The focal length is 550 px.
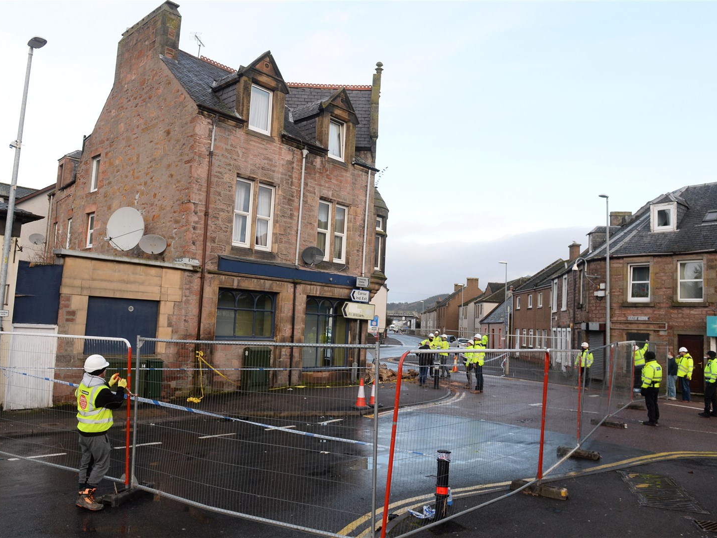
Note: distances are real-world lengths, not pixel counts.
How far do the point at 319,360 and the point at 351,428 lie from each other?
10213 mm

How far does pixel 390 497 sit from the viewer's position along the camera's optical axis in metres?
6.94

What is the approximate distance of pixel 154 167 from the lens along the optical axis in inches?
694

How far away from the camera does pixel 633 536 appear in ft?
19.8

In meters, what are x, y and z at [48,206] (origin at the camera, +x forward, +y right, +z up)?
(27.51, -15.62, 3.15)

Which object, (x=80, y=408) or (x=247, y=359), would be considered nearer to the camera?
(x=80, y=408)

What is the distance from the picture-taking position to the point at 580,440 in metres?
10.6

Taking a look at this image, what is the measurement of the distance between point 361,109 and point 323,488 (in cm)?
1842

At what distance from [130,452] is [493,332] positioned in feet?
184

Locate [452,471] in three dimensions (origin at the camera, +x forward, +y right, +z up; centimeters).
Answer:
(675, 116, -250)

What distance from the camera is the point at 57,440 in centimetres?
989

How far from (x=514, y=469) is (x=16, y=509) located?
659 cm

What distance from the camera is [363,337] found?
2150 centimetres

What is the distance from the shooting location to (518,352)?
7.34 metres

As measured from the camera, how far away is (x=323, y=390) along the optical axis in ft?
19.9

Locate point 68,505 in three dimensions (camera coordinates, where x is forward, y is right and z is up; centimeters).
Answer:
(649, -345, -281)

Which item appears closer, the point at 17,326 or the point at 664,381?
the point at 17,326

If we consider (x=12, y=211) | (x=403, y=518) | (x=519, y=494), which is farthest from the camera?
(x=12, y=211)

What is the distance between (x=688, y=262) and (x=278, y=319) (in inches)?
755

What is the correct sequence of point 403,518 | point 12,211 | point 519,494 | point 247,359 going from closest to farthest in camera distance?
point 403,518
point 519,494
point 12,211
point 247,359

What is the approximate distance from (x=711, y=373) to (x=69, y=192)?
80.3ft

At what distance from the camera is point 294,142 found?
18.8m

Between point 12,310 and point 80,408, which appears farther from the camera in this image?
point 12,310
